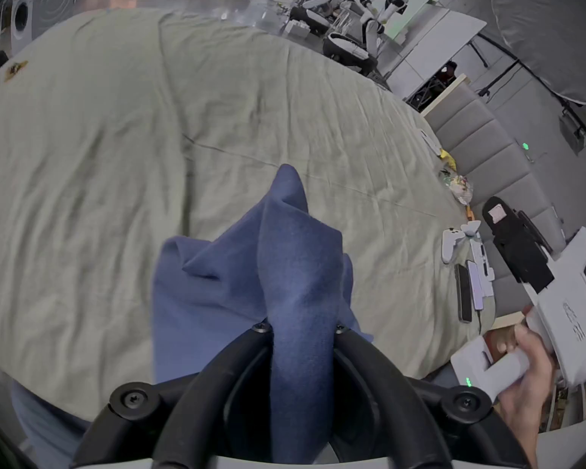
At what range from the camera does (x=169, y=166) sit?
24.7 cm

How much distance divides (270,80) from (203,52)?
20.1 cm

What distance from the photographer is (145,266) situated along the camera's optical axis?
194 millimetres

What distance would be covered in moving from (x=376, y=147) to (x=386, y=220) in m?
0.236

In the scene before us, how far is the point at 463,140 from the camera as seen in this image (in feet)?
2.463

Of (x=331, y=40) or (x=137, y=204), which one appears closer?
(x=137, y=204)

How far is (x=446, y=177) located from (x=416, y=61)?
9.121ft

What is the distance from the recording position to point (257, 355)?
0.079 metres

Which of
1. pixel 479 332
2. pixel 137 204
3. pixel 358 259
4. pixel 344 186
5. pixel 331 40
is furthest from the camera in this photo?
pixel 331 40

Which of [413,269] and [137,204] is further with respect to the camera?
[413,269]

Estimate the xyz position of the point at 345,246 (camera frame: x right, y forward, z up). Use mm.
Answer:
(83, 332, -19)

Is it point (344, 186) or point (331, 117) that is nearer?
point (344, 186)

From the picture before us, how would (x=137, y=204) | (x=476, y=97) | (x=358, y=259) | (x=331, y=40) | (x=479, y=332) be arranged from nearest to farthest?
(x=137, y=204)
(x=358, y=259)
(x=479, y=332)
(x=476, y=97)
(x=331, y=40)

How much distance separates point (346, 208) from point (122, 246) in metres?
0.335

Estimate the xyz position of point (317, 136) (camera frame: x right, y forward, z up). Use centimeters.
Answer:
(5.0, 41.5, 20.4)

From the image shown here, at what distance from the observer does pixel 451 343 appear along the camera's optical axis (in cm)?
36.5

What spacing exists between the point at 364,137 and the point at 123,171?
0.536 metres

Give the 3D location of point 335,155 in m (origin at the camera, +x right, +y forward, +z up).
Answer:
(0.086, 0.415, 0.161)

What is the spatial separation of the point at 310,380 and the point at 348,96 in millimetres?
748

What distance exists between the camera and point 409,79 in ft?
7.023

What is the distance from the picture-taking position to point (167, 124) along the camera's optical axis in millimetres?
267

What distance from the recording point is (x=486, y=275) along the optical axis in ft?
1.867

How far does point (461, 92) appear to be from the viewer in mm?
727
